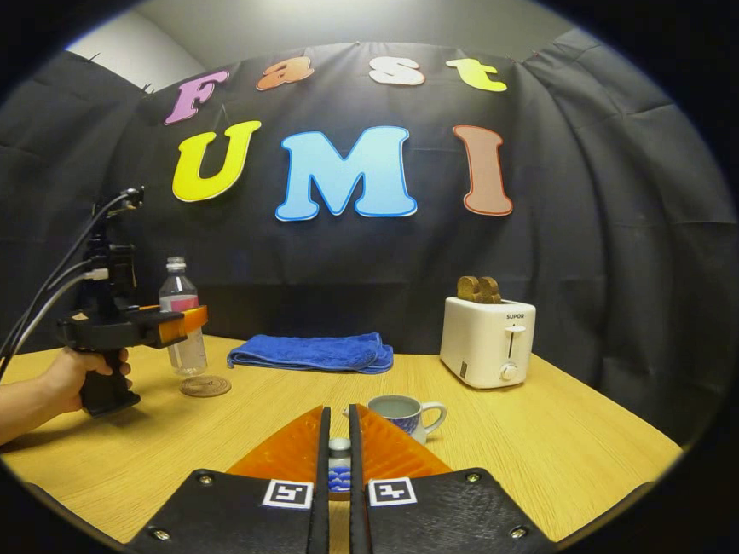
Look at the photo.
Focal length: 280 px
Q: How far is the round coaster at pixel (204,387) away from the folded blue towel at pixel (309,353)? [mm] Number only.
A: 244
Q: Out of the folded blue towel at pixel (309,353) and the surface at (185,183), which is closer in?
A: folded blue towel at pixel (309,353)
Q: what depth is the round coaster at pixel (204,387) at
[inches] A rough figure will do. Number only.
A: 14
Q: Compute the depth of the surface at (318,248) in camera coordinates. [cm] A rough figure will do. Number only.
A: 64
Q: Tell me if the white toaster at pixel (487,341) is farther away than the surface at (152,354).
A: nope
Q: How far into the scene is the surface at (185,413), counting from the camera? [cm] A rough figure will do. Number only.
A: 26
